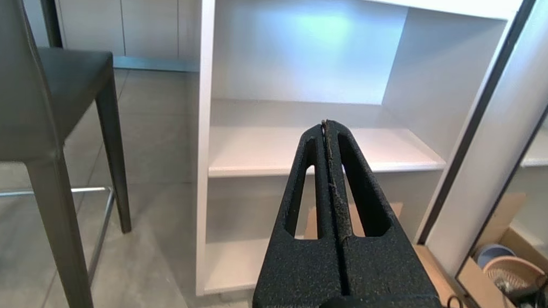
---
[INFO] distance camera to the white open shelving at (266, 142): 782 mm
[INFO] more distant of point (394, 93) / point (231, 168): Point (394, 93)
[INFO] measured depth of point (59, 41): 2084 mm
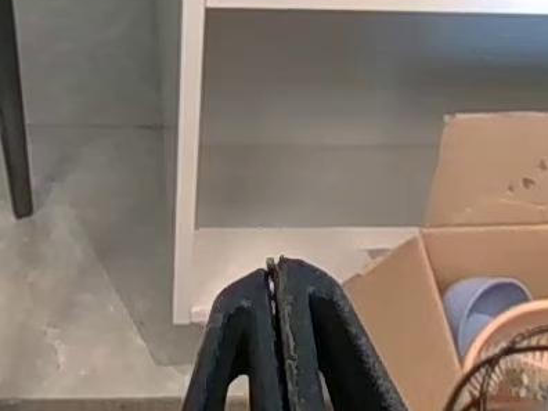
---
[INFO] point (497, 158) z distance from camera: 878 mm
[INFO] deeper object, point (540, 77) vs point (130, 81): Point (130, 81)
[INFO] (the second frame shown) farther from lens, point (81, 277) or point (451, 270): Point (81, 277)
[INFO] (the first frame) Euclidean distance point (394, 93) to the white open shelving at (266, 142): 466 mm
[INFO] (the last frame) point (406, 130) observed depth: 1251 mm
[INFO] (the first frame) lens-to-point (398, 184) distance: 1008 mm
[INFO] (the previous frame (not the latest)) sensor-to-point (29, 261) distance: 1012 mm
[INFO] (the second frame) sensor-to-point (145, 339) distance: 1076 mm
